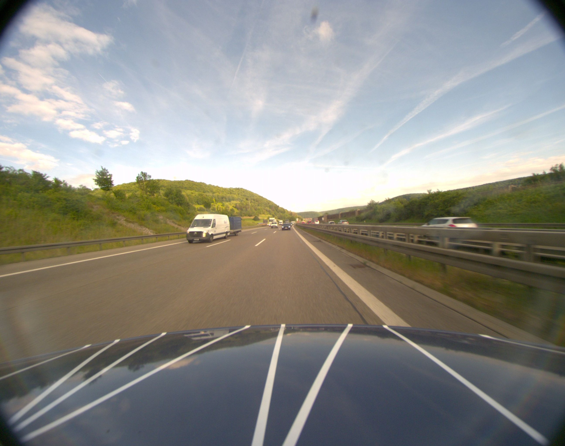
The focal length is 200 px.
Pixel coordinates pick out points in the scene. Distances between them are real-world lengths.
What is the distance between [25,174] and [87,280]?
28.6 meters

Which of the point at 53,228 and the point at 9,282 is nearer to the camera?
the point at 9,282

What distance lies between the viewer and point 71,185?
23.8 m

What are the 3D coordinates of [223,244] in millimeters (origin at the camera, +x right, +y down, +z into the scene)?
(-4852, 1565, 15962)

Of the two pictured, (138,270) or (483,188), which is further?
(483,188)

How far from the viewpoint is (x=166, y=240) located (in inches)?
868

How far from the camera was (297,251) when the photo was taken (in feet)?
37.3

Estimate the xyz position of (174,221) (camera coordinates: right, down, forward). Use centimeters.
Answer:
(-2026, -74, 3676)

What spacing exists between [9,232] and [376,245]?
910 inches

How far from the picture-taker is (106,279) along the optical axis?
641cm

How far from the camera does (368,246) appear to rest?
7737 mm

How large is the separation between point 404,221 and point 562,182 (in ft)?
69.0

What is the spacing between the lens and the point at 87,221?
1966 centimetres

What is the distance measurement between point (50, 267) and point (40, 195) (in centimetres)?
1960

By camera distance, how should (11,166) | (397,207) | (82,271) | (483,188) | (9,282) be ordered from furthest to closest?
1. (397,207)
2. (483,188)
3. (11,166)
4. (82,271)
5. (9,282)

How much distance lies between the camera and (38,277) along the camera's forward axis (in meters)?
6.98

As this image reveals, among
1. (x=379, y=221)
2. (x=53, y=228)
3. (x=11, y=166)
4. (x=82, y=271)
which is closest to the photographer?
(x=82, y=271)

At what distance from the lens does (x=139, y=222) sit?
27565mm

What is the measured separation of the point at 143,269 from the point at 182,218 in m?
36.3

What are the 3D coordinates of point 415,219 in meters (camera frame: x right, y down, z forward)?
(25.80, -1.11, 38.76)

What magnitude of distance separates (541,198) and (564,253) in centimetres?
3065

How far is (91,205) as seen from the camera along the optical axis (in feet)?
84.8

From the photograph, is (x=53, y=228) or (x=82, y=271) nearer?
(x=82, y=271)
